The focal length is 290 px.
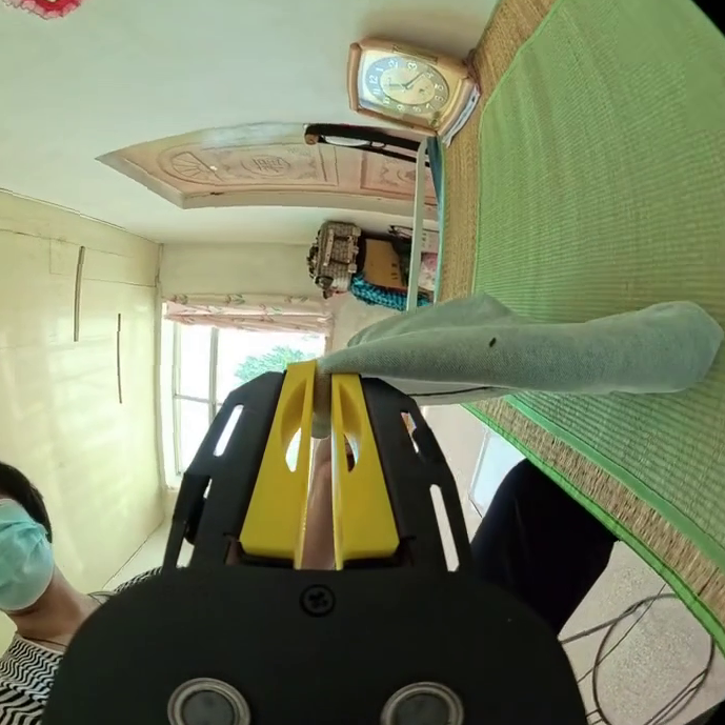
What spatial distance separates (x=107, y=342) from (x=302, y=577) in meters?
3.356

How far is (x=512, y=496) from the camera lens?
0.372 metres

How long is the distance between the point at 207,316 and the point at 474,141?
311.3cm

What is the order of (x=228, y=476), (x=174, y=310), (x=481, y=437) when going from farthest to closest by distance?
(x=174, y=310), (x=481, y=437), (x=228, y=476)

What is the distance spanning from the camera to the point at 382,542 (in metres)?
0.060

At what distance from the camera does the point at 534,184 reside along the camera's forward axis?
423 mm

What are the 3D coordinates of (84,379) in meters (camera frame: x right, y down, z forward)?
(-2.601, 0.136, 1.978)

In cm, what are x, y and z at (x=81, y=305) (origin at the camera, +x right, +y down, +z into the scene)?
(-248.2, -55.1, 183.5)

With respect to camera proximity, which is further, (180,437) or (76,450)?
(180,437)

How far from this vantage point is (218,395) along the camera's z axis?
3.375 meters

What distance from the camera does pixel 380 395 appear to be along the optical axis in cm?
10.3

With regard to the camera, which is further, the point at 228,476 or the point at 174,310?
the point at 174,310

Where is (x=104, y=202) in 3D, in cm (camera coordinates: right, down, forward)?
(-189.8, -126.6, 148.7)

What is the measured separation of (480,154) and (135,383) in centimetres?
371.2

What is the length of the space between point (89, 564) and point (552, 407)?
4195mm

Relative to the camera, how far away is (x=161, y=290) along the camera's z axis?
9.649 ft

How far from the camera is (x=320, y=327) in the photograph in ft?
9.788

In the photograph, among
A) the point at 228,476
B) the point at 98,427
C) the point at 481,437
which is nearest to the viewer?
the point at 228,476

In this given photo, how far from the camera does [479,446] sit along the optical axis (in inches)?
62.15

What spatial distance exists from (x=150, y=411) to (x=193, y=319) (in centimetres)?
138.2

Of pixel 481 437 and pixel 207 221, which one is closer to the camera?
pixel 481 437

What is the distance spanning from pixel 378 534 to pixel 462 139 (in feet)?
3.401

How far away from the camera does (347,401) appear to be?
4.03 inches
